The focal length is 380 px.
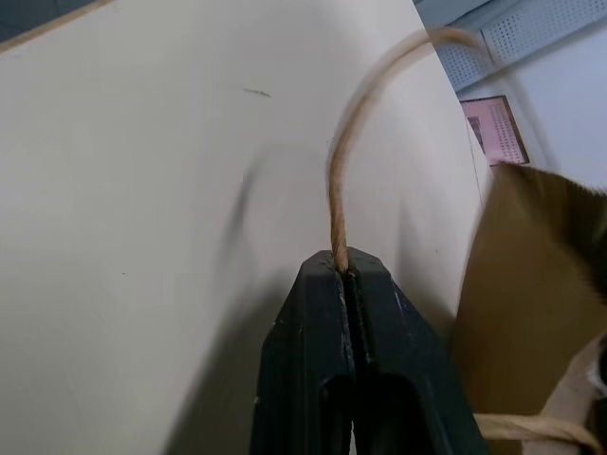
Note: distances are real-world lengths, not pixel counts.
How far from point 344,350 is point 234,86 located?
97mm

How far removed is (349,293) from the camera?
0.07m

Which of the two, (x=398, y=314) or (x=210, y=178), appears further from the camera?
(x=210, y=178)

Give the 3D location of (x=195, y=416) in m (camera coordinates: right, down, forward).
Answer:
(-0.022, 0.042, 0.081)

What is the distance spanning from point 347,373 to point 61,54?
0.09m

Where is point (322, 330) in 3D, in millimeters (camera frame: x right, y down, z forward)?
(4, 18, 64)

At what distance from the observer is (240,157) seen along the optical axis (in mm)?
115

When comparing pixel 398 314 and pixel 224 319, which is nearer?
pixel 398 314

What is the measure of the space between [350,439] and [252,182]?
3.00 inches

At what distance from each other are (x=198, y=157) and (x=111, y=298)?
0.04 m

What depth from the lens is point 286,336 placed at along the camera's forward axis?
2.62 inches

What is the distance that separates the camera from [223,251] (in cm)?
9.9

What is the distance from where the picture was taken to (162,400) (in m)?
0.08

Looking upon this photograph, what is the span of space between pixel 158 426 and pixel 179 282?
0.03 metres

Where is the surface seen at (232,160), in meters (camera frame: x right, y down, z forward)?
(-0.020, -0.020, 0.112)

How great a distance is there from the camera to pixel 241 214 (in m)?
0.11

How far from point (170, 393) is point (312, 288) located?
0.126 feet

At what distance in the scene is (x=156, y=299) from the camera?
8.3 centimetres

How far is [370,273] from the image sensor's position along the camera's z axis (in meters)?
0.08

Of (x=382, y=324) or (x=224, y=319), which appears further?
(x=224, y=319)

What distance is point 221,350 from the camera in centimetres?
9.0
